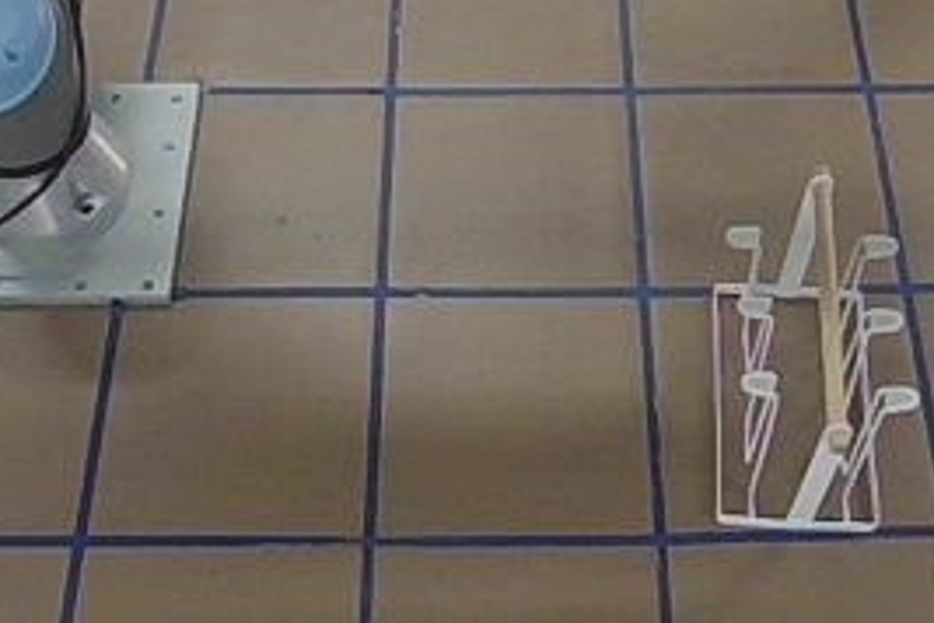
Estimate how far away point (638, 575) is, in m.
1.043
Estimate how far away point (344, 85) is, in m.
1.303
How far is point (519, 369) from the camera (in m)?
1.145
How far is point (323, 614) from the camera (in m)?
1.031
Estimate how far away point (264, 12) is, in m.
1.349
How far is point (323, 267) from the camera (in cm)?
119.2
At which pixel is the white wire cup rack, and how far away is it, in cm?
(799, 411), 111.4 cm
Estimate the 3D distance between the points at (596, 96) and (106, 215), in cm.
48.8
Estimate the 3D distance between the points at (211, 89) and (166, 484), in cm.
43.1
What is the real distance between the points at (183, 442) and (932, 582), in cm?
63.4
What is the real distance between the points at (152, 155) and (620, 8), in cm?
50.1
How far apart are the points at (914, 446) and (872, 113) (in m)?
0.362
